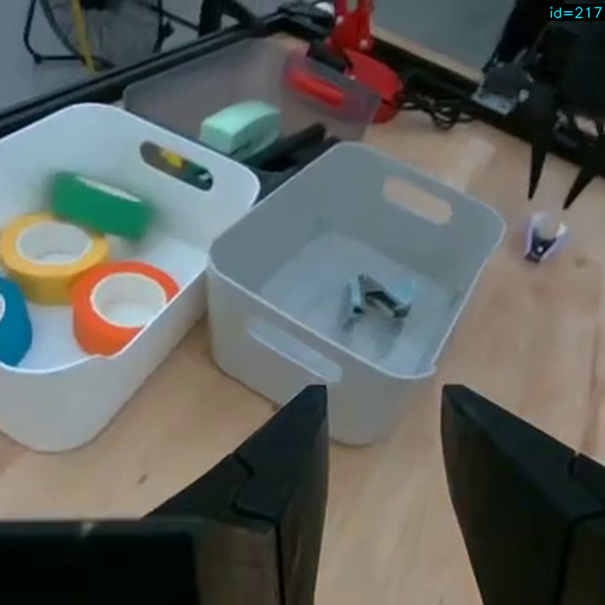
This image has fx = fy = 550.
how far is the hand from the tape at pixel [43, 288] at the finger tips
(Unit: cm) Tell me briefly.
The tape at pixel [43, 288] sits 27.8 cm from the gripper's fingertips.
